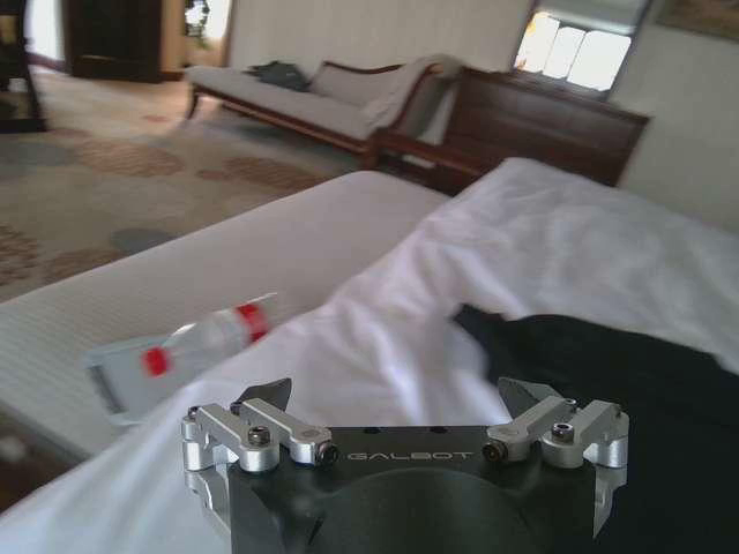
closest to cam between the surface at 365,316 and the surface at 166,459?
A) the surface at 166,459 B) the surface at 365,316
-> A
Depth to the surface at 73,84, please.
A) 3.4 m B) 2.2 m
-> A
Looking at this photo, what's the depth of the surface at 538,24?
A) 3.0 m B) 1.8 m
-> A
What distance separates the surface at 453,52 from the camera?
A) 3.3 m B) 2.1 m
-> A
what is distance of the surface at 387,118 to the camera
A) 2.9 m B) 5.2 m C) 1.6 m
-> A
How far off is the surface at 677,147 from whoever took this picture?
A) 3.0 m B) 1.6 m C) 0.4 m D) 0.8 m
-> A
